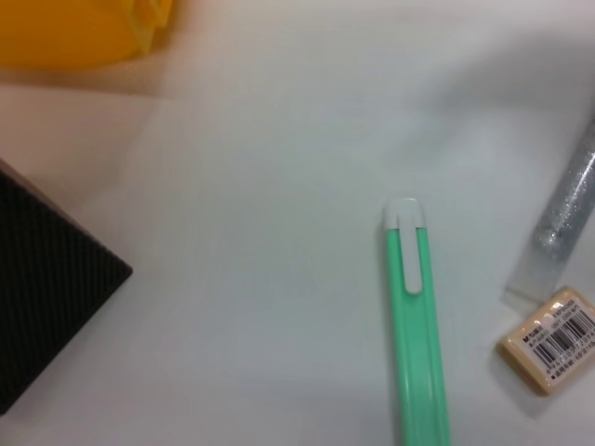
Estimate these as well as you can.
> Find the depth of the point at 34,58.
a. 25.0 centimeters
b. 48.7 centimeters
c. 94.8 centimeters
d. 12.9 centimeters
a.
> So how far away from us is the point at 40,394 in this picture?
a. 41.1 centimeters
b. 21.2 centimeters
b.
> Give the depth of the point at 84,80 relative to the camera.
a. 106.2 centimeters
b. 42.0 centimeters
c. 66.8 centimeters
d. 26.4 centimeters
d.
> Is the point at 50,274 farther from the camera than the point at 342,99?
a. Yes
b. No
b.
> How far into the scene is the point at 570,61, counting from the camera?
a. 48.8 centimeters
b. 24.0 centimeters
b.
